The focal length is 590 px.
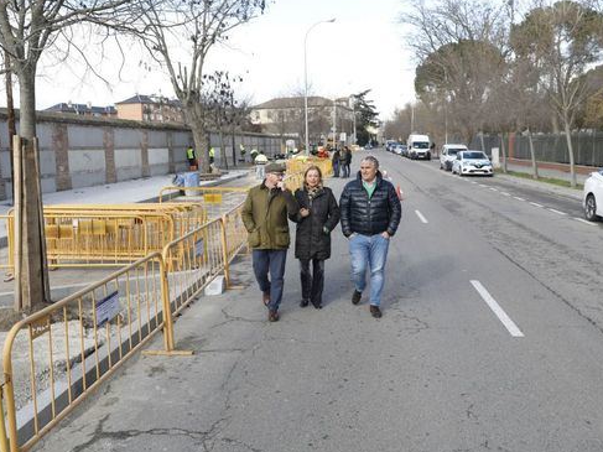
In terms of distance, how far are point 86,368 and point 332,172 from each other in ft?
99.6

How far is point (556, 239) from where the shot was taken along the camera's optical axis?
1176cm

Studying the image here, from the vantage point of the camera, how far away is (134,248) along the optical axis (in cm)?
955

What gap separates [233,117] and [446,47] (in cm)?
2401

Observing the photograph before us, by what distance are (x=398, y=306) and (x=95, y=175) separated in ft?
71.2

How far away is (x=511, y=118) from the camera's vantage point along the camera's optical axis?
98.5 ft

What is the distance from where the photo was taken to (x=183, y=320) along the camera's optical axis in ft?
22.0

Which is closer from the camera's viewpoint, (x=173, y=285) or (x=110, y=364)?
(x=110, y=364)

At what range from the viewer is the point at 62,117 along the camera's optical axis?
2305cm

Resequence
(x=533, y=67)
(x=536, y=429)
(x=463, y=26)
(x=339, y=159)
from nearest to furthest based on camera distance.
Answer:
(x=536, y=429)
(x=533, y=67)
(x=339, y=159)
(x=463, y=26)

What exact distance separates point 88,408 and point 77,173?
2163 cm

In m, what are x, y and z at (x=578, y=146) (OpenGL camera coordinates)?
(14.80, 4.25, -31.98)

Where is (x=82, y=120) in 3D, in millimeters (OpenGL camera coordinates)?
(-9292, 4461, -24556)

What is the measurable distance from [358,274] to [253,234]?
136 centimetres

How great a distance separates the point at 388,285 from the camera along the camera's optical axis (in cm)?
812

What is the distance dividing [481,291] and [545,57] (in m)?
18.0

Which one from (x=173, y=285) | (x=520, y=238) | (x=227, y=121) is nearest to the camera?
(x=173, y=285)

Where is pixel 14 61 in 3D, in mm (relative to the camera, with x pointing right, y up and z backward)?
(-3505, 2009, -7023)

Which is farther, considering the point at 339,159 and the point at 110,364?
the point at 339,159

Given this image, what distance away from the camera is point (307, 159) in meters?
35.0

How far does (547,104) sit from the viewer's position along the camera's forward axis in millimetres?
28186

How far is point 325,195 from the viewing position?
22.2ft

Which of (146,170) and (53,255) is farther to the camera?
(146,170)
